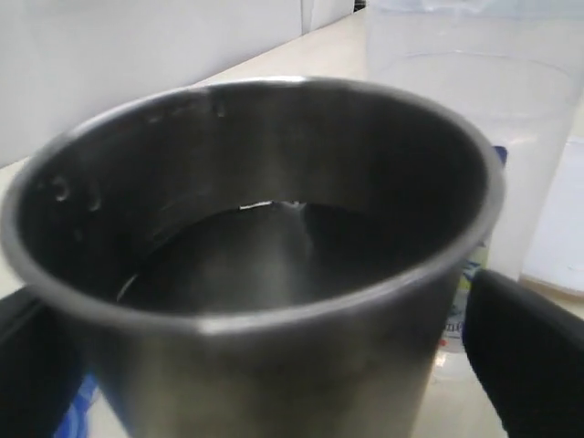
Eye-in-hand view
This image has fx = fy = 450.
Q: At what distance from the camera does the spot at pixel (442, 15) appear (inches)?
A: 5.0
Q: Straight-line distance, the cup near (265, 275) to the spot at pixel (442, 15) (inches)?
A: 3.5
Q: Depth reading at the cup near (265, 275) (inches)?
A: 5.3
